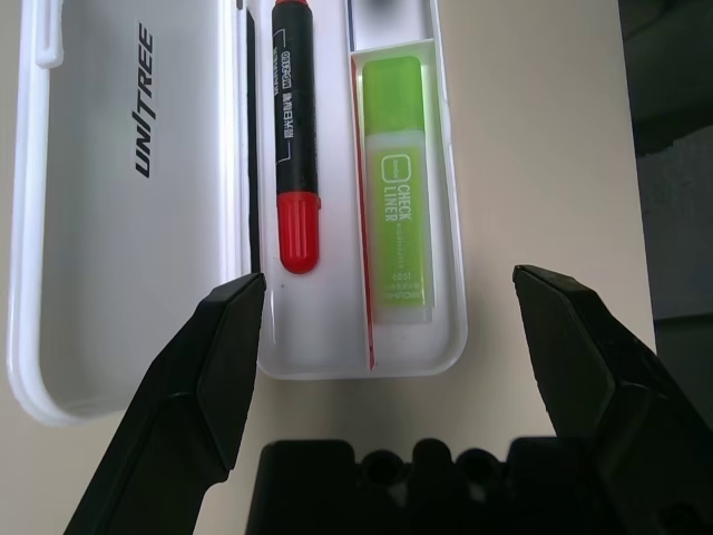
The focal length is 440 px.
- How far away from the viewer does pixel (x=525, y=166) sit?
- 0.179m
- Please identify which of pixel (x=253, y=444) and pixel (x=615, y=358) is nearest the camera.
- pixel (x=615, y=358)
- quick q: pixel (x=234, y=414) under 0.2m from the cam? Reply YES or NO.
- YES
